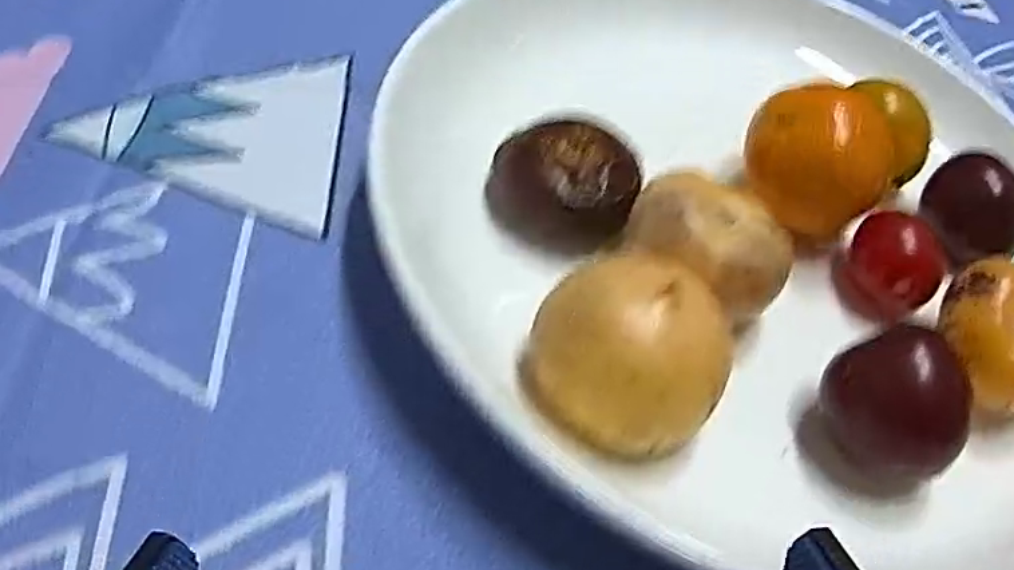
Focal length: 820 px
Question: distance from the pale round fruit seen at x=626, y=357 to the large orange seen at x=820, y=158?
1: 21.9 centimetres
2: 10.4 centimetres
3: 15.1 centimetres
4: 31.8 centimetres
Answer: 2: 10.4 centimetres

Question: The pale round fruit seen at x=626, y=357 — how wide is it in reality?
1: 4.5 centimetres
2: 2.0 centimetres
Answer: 1: 4.5 centimetres

Question: Given the white plate seen at x=664, y=50 and the pale round fruit seen at x=626, y=357, return the one closer to the camera.
1: the pale round fruit
2: the white plate
Answer: 1: the pale round fruit

